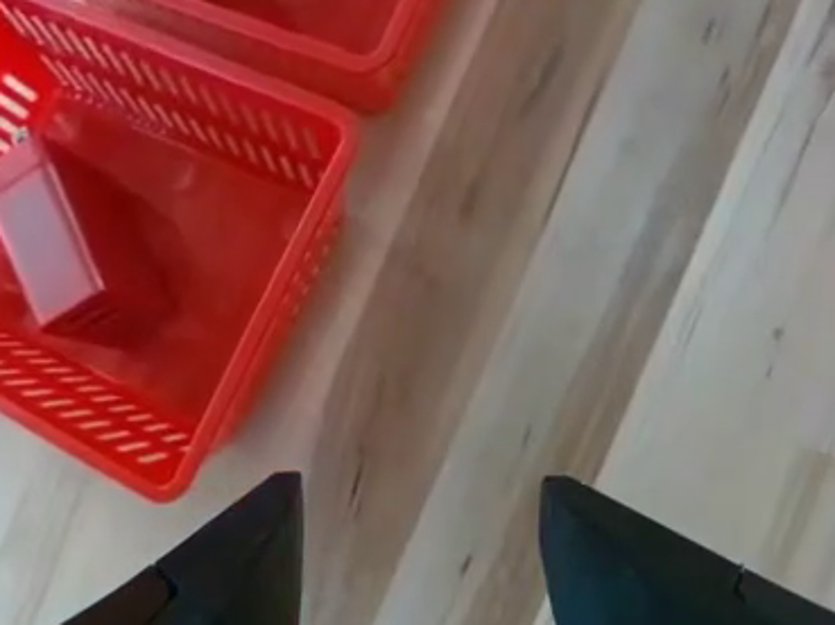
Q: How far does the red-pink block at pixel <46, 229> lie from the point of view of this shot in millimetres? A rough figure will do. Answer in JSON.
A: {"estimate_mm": 216}
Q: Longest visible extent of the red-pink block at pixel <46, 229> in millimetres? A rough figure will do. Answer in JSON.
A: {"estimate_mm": 70}
